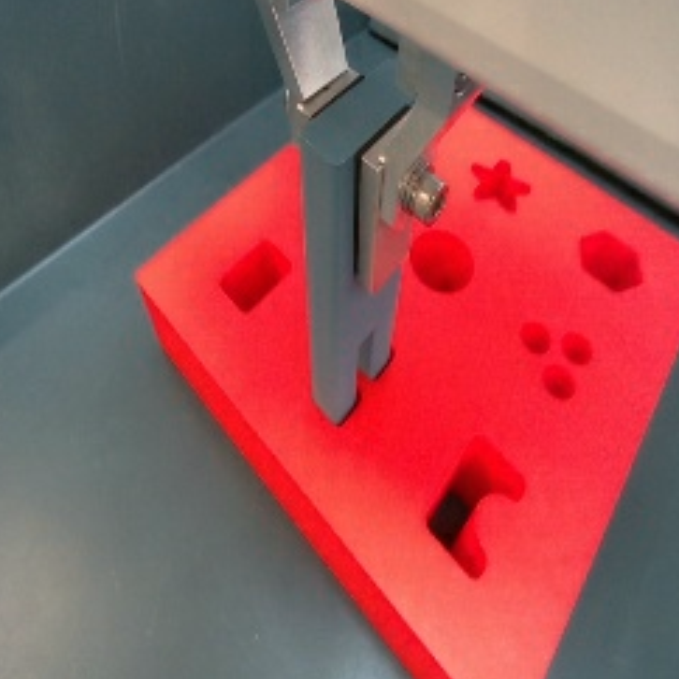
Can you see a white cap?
no
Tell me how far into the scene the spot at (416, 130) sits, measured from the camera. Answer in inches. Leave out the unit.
4.3
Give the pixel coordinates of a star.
(498, 180)
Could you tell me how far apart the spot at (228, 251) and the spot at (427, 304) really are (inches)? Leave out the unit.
4.4
